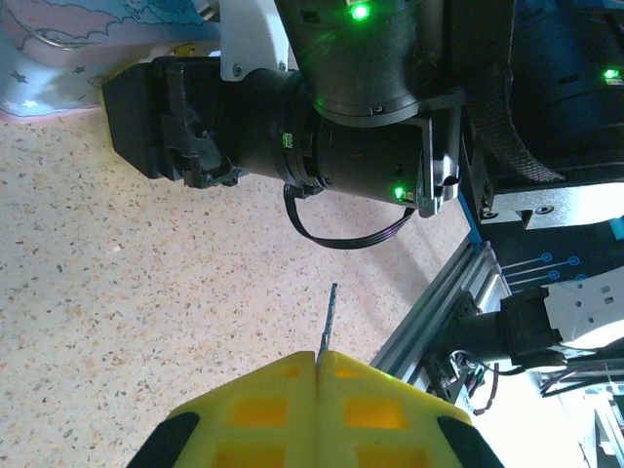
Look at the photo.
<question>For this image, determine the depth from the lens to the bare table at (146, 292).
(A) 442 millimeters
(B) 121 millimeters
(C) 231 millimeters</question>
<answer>(C)</answer>
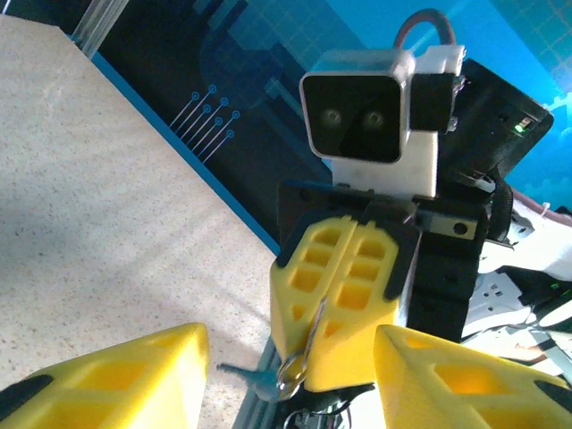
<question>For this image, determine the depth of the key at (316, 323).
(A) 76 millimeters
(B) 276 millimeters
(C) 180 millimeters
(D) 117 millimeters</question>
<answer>(D)</answer>
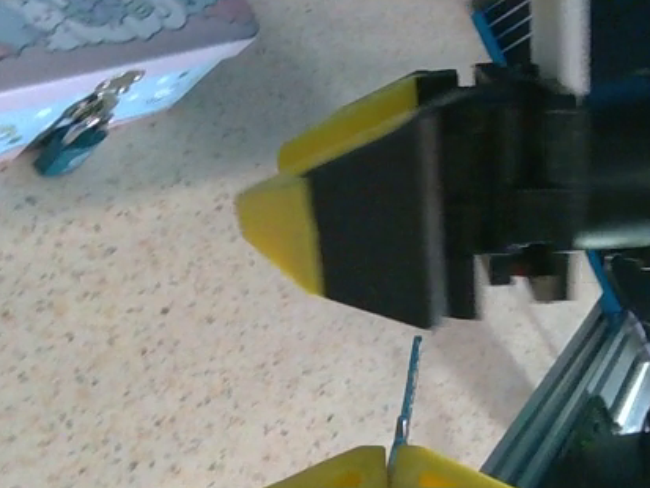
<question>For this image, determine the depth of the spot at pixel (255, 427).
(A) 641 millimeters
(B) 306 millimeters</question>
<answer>(B)</answer>
